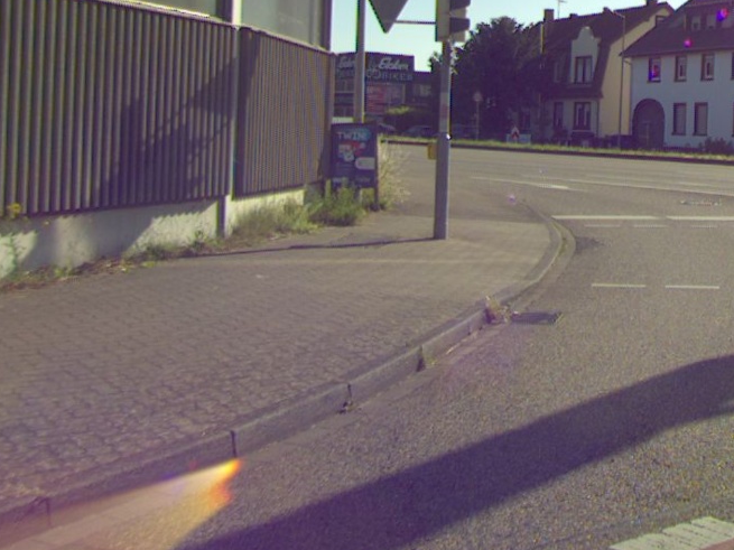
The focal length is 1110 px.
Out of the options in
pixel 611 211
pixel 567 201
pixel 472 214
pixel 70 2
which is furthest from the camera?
pixel 567 201

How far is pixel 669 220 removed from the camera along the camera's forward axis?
15452 mm

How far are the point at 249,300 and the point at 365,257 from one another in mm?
2652

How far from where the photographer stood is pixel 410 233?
13104 mm

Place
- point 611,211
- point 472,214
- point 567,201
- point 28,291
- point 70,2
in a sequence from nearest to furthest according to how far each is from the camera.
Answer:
point 28,291 → point 70,2 → point 472,214 → point 611,211 → point 567,201

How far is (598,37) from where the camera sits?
73963 mm

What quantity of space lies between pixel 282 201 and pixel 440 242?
7.42 feet

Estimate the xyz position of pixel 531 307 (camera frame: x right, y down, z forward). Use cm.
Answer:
(134, 26, 900)

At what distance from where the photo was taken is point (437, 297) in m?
8.75

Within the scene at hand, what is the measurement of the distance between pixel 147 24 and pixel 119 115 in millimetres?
888

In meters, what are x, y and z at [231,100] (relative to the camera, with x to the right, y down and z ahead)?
(-1.36, -1.74, 11.72)

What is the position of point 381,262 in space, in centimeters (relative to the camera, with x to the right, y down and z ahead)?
(17, -12, 1071)

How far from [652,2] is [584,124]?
381 inches

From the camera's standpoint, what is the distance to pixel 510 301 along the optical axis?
9.17m

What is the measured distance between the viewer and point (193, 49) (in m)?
11.0

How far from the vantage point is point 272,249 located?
1119cm

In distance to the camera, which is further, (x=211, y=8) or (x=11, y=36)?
(x=211, y=8)

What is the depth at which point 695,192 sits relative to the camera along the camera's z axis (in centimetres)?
2035

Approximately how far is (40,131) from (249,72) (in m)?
3.33

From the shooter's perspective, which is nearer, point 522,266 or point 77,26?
point 77,26

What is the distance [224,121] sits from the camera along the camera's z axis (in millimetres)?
11667

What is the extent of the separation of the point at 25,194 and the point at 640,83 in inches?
2533
